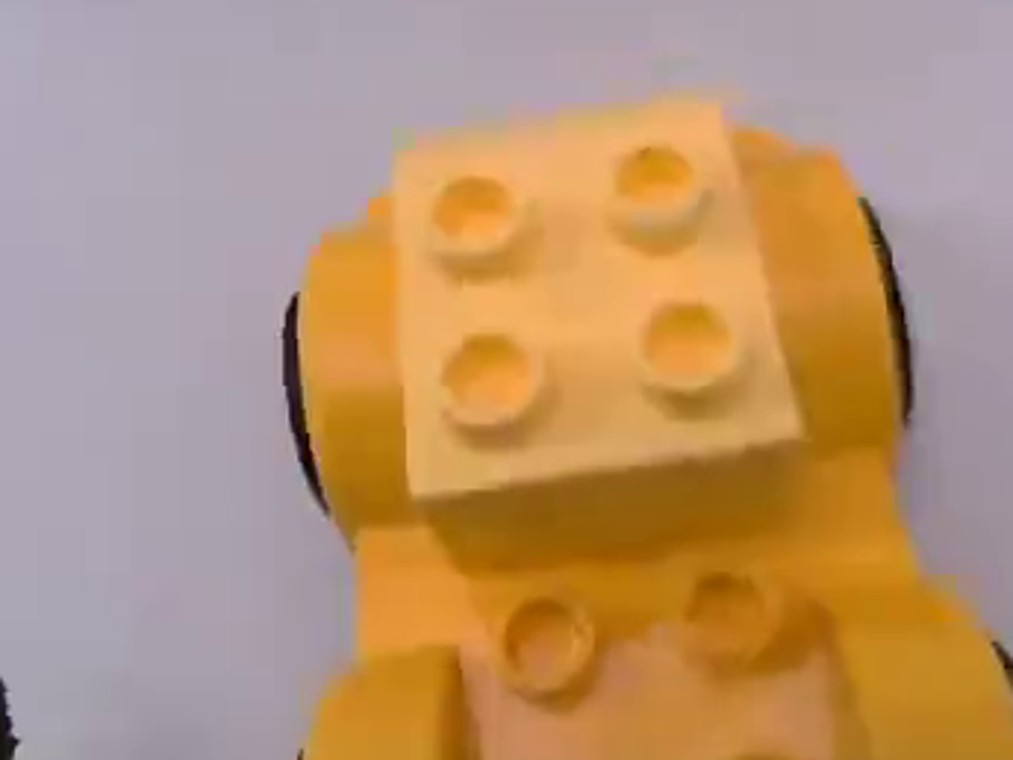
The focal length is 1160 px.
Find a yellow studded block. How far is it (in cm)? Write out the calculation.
Pixel: (587, 304)
Opposite edges: (398, 324), (762, 268)
Apparent size = √((762 − 398)² + (324 − 268)²) = 368 px
Physical size ≈ 3.1 cm
Distance from the camera = focal length × physical size / apparent size = 1160 × 3.1 / 368 = 9.8 cm
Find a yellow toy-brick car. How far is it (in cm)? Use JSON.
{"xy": [664, 734], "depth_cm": 9.4}
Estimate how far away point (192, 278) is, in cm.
15.4
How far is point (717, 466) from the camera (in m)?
0.09
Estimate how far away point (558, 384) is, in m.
0.10
